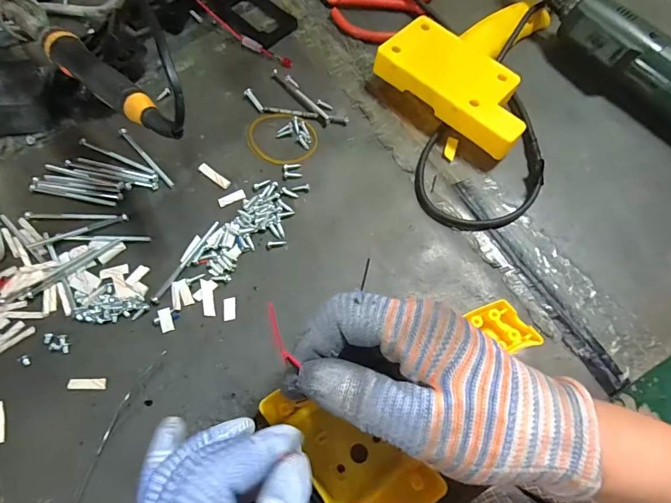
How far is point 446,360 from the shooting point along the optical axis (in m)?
0.164

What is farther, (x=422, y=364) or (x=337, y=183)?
(x=337, y=183)

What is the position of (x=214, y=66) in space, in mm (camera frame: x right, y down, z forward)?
(-109, -166, 360)

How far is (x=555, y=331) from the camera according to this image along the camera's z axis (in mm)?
274

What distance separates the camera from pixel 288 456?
7.03 inches

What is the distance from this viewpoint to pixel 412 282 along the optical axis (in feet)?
0.938

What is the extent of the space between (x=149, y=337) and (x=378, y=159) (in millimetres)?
214

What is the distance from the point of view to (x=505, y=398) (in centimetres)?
16.1

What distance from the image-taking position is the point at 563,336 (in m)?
0.273

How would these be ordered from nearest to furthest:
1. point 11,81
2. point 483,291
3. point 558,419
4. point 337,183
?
point 558,419 → point 483,291 → point 337,183 → point 11,81

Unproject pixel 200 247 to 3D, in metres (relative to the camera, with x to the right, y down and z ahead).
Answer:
(-0.100, -0.003, 0.295)

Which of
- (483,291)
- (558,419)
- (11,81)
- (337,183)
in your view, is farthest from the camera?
(11,81)

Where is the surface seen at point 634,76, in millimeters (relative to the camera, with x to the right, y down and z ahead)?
(231, -136, 322)

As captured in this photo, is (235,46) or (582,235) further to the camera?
(235,46)

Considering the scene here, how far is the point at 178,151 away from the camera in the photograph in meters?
0.328

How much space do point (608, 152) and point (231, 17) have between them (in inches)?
13.56

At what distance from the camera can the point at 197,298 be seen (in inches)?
11.16

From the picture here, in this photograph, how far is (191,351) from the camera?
0.887 feet

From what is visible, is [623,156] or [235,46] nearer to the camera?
[623,156]

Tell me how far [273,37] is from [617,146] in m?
0.302

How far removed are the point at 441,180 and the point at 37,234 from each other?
0.314 m

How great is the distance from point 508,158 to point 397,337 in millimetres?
222

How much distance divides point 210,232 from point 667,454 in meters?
0.281
